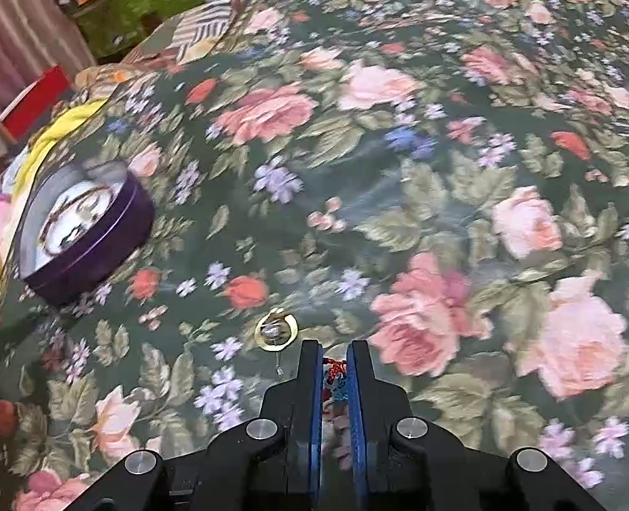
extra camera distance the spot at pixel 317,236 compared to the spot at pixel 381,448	4.7 inches
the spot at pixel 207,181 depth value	9.0 inches
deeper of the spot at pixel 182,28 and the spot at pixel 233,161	the spot at pixel 182,28
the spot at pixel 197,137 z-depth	9.7 inches
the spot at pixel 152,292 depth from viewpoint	8.1 inches
